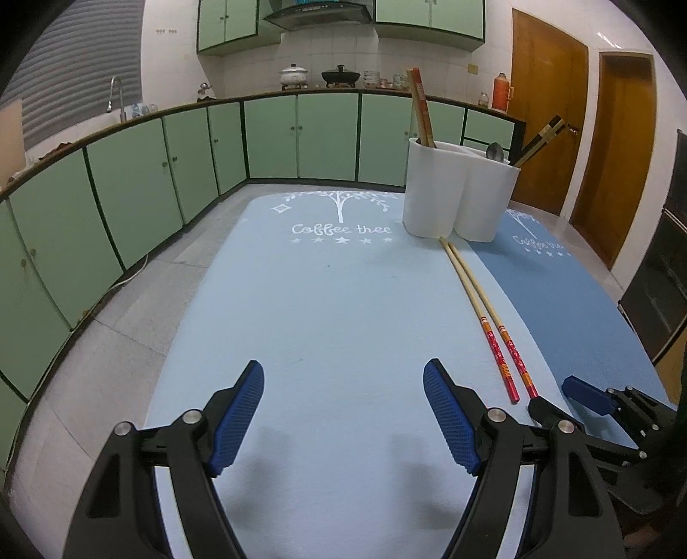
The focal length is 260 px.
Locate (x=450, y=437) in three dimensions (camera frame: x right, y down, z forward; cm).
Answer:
(3.9, 5.2, 8.0)

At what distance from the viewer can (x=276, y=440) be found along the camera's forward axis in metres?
0.142

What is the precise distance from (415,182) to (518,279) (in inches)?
6.89

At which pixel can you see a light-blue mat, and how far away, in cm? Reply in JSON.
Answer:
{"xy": [326, 301], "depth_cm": 23.8}

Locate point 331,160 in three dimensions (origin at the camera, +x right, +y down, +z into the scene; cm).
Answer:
(-9.3, -98.5, 178.9)

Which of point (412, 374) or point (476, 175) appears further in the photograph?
point (476, 175)

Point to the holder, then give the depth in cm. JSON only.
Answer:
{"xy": [459, 193], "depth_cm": 29.2}

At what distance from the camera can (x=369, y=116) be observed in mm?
1513

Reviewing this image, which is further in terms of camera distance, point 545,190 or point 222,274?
point 545,190

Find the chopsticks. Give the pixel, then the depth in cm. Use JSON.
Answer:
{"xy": [491, 338], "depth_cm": 20.1}

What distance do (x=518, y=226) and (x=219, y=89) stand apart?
2819 mm

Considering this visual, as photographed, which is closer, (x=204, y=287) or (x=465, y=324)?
(x=465, y=324)

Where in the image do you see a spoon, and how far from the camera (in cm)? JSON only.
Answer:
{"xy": [494, 152], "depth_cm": 29.5}

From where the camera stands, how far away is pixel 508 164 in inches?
10.29

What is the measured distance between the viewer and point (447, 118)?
4.560 feet

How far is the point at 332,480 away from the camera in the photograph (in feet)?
0.407

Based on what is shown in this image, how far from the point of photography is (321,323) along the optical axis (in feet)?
0.714

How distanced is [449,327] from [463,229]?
0.183 meters

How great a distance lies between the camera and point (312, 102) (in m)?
1.507

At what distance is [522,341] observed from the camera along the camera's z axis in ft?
0.667

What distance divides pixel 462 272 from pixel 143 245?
1.458 m
